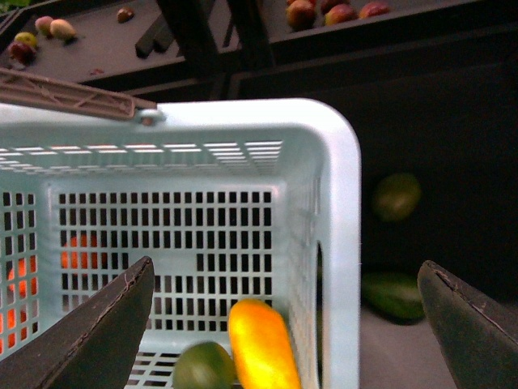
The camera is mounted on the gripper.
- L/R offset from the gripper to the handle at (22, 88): Left by 112 millimetres
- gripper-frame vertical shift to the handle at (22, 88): Up by 41 millimetres
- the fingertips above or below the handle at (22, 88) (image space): Below
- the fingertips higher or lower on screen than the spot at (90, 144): Lower
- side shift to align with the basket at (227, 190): Left by 48 millimetres
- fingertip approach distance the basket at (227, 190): 274 millimetres
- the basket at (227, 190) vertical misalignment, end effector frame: Down by 122 millimetres
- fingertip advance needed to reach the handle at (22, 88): 69 millimetres
